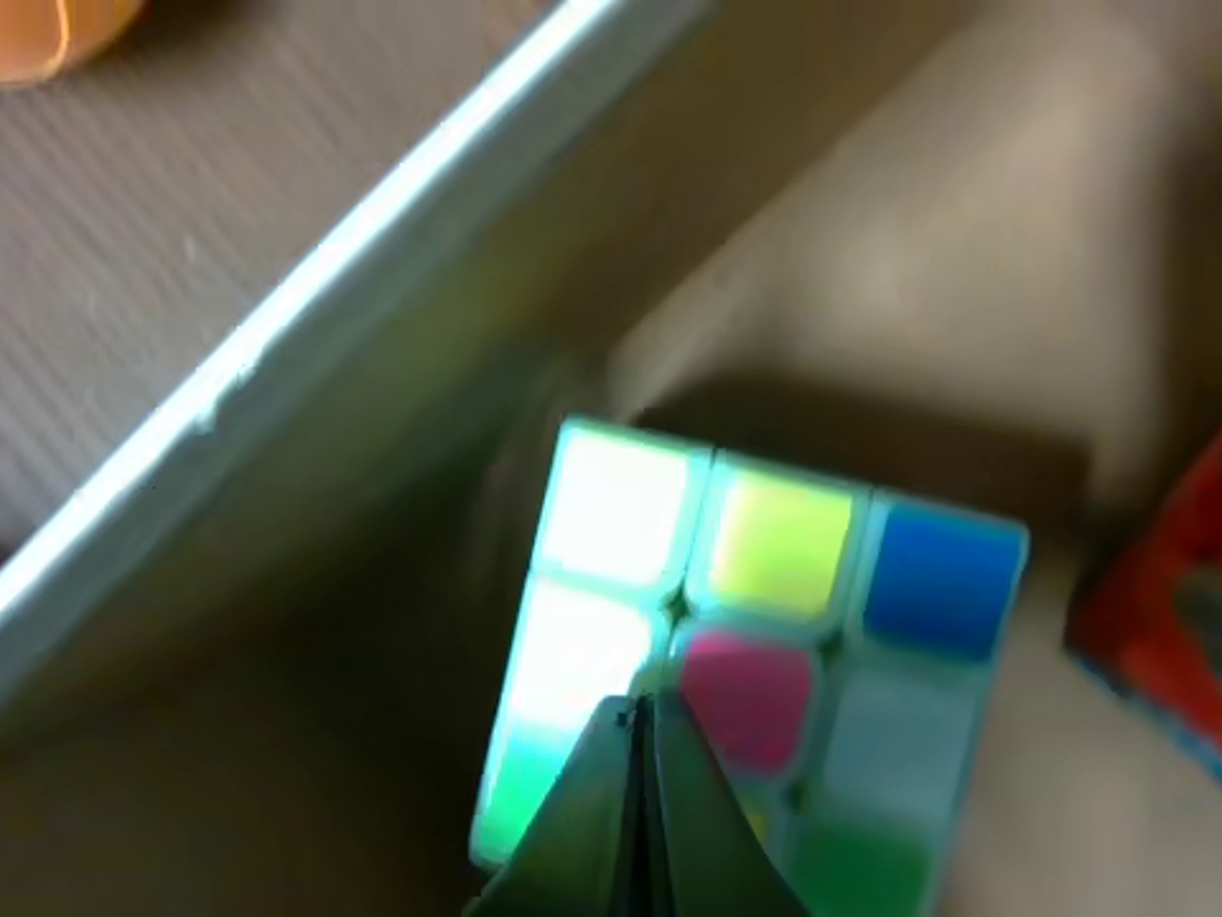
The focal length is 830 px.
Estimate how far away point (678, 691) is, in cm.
9.9
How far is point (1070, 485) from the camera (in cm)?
14.7
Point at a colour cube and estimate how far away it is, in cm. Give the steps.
Position in the image: (772, 587)
Edges: (516, 638), (973, 741)
Apparent size = √((973 - 516)² + (741 - 638)²) = 468 px
Physical size ≈ 5.5 cm
Depth = focal length × physical size / apparent size = 830 × 5.5 / 468 = 9.8 cm
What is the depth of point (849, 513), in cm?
9.6
